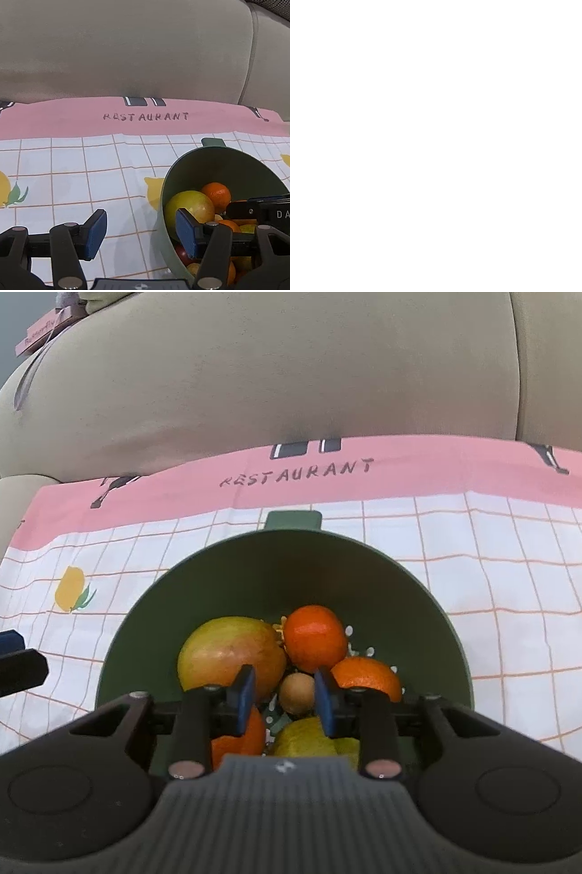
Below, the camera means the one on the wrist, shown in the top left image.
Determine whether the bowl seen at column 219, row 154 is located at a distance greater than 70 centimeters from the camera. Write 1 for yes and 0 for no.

0

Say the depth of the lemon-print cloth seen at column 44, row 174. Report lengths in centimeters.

29.8 centimeters.

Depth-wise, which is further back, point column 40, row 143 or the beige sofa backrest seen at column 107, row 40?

That's the beige sofa backrest seen at column 107, row 40.

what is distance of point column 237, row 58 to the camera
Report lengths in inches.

Depth: 20.3 inches.

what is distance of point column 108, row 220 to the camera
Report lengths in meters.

0.274 meters from the camera.

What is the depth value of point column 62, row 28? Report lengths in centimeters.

Somewhere near 38.3 centimeters.

